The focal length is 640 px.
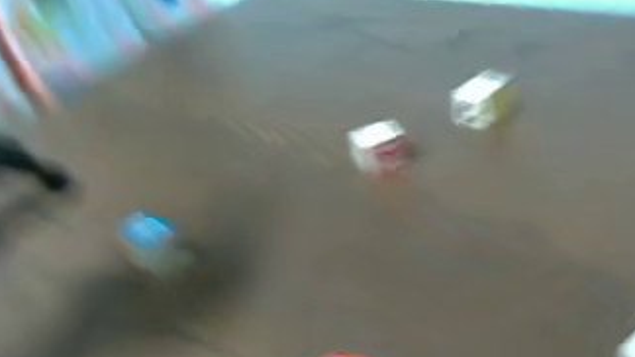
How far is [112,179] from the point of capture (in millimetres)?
695

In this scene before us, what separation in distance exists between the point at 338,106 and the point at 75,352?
33.2 cm

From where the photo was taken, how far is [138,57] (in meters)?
1.058

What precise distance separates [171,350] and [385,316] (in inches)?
5.93

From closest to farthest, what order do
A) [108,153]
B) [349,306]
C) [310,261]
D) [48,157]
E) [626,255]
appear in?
[626,255]
[349,306]
[310,261]
[108,153]
[48,157]

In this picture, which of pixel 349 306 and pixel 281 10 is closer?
pixel 349 306

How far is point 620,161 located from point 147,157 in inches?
18.99

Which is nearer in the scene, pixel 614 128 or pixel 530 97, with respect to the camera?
pixel 614 128

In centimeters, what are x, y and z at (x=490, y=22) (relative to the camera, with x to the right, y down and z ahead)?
(18.6, -16.6, 68.0)

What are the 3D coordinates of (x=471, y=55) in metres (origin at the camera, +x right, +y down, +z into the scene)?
(0.153, -0.121, 0.631)

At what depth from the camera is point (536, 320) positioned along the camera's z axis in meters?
0.340

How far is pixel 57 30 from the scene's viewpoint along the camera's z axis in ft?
4.500

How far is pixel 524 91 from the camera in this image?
539 mm

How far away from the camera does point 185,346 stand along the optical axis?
1.398 feet

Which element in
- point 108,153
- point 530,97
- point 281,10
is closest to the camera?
point 530,97

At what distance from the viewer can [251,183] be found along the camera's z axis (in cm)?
57.6

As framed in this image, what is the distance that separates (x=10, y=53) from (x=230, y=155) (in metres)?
0.923

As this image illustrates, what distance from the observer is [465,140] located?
0.512 m

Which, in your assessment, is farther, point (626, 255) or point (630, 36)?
point (630, 36)

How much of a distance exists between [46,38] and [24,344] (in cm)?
102.7

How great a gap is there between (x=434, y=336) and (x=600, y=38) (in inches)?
14.03

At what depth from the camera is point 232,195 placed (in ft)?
1.878

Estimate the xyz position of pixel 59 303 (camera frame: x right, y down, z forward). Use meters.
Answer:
(-0.213, 0.103, 0.525)
